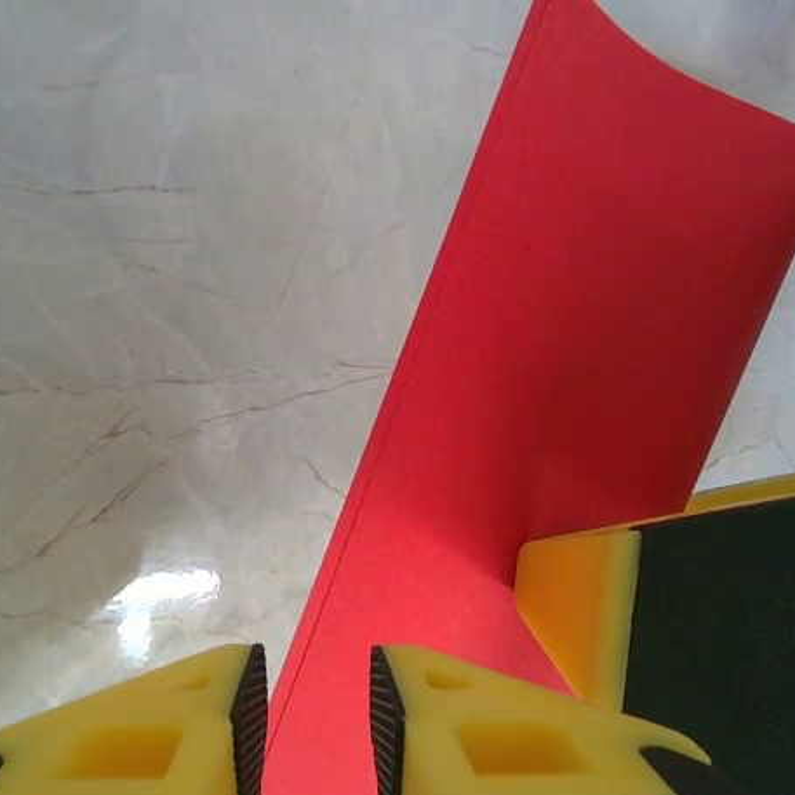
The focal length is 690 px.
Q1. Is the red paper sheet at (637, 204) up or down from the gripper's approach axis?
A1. In the tool frame, the vertical direction toward the red paper sheet at (637, 204) is up.

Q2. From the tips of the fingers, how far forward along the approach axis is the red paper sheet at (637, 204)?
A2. The along-axis distance from the fingertips to the red paper sheet at (637, 204) works out to 8.9 centimeters.

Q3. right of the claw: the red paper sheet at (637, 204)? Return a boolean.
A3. True

